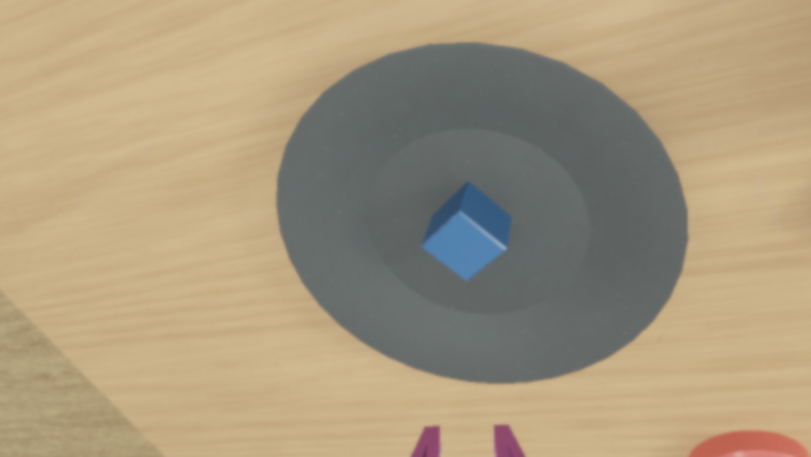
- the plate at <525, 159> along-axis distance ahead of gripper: 0.175 meters
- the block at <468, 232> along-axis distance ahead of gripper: 0.157 meters
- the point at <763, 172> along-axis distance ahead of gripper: 0.160 meters
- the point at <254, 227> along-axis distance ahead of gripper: 0.230 meters
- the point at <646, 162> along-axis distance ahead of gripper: 0.148 meters
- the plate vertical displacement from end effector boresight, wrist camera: 0.049 meters up
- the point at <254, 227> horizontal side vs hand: left
